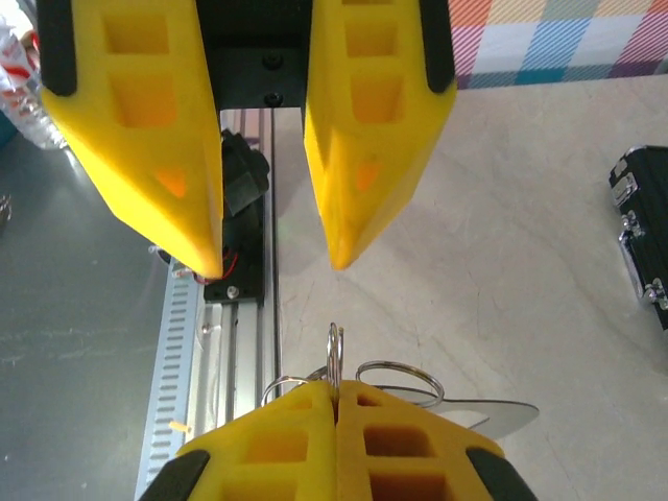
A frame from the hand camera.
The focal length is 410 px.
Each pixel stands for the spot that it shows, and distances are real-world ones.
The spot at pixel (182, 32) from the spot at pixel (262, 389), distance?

approximately 397 mm

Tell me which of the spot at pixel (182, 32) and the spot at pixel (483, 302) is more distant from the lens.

the spot at pixel (483, 302)

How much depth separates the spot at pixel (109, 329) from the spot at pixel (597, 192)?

approximately 90 mm

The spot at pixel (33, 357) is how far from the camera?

approximately 448 mm

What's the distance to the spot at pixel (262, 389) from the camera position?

approximately 424 mm

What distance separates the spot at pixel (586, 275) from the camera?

approximately 487 mm

